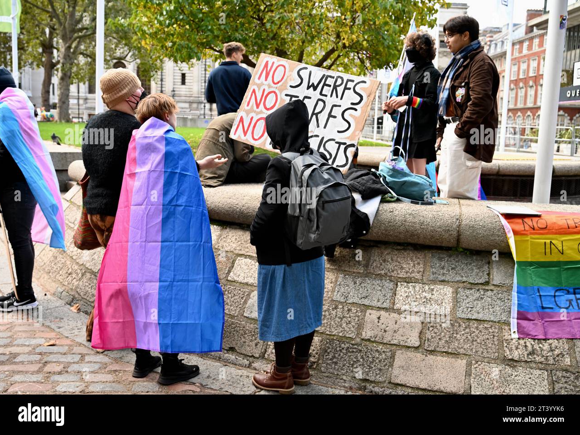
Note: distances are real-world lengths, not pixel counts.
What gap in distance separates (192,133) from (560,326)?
2418cm

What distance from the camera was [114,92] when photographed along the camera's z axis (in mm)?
4174

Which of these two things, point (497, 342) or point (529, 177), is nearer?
point (497, 342)

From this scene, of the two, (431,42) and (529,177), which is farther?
(529,177)

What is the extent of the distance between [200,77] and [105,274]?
6699 centimetres

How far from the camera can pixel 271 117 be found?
3.77 meters

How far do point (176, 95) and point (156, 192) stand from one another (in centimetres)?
6702

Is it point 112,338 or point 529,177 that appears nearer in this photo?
point 112,338

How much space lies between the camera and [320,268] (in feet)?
12.8

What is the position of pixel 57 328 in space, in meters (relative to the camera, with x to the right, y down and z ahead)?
(-1.98, 0.95, 5.08)

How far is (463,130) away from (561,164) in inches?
151

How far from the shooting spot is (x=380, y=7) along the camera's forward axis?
39.2ft

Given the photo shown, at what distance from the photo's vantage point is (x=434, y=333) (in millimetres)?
4049

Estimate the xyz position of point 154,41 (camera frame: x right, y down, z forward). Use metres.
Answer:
(-3.14, -4.09, 13.86)

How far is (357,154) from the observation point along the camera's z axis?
5.69m

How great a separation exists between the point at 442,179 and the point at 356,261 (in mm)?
1592

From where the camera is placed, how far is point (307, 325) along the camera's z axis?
3.85 m

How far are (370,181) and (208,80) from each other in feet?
10.0

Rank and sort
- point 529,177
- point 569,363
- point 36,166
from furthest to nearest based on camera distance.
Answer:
point 529,177
point 36,166
point 569,363

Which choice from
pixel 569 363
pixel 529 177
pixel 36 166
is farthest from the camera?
pixel 529 177

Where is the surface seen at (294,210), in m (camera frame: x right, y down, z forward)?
(0.03, -0.04, 3.46)

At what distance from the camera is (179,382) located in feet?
13.3

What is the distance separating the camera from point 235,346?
4532 mm
